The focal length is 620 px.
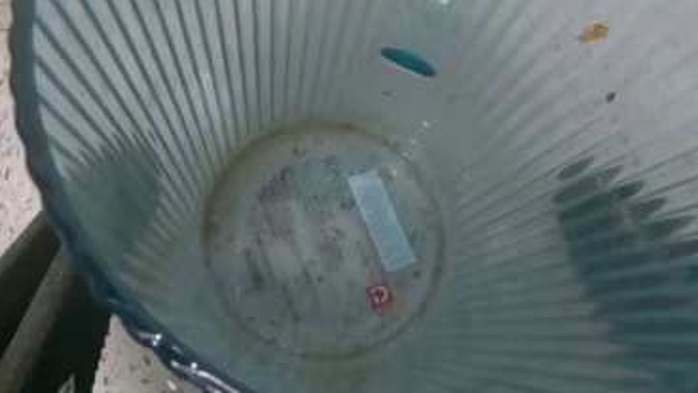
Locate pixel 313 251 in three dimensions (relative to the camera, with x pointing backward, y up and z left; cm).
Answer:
(-15.6, -1.4, 0.9)

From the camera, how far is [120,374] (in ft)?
0.479

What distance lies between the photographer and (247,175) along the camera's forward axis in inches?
6.18

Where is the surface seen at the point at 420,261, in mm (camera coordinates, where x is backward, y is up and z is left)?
(-159, -16, -18)

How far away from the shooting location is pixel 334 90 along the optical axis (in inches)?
6.15

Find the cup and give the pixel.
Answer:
(458, 90)

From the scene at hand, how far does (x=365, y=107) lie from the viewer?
6.29 inches

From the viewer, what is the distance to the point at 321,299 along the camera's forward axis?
154 millimetres

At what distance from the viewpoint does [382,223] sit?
16.1cm

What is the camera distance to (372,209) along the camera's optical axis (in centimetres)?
16.1

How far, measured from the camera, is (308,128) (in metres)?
0.162
